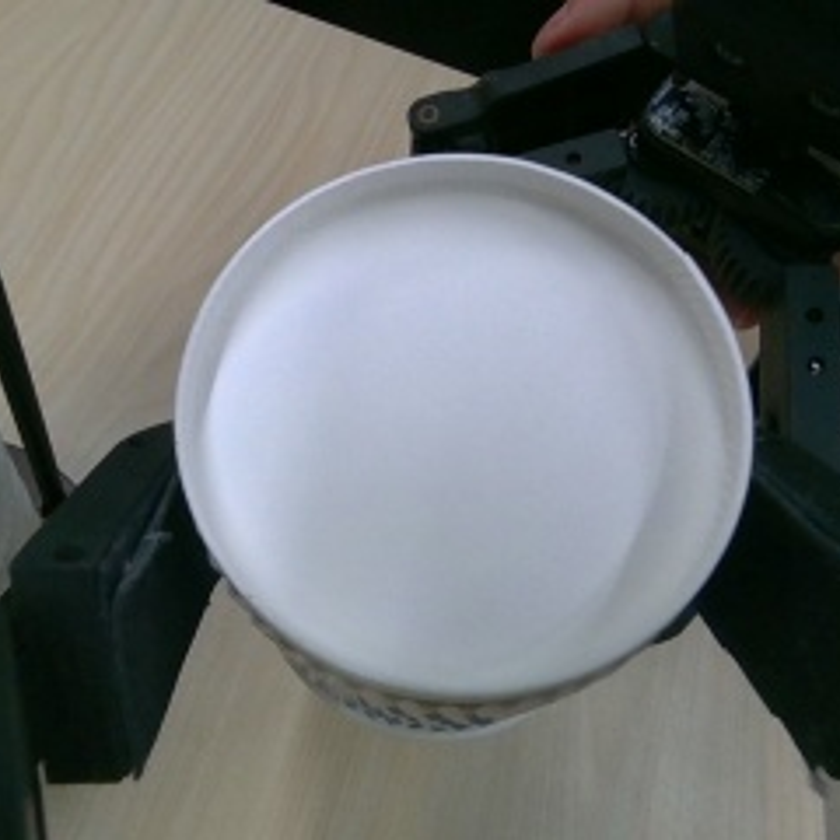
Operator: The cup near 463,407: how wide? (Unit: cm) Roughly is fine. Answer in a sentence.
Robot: It's about 6 cm across.
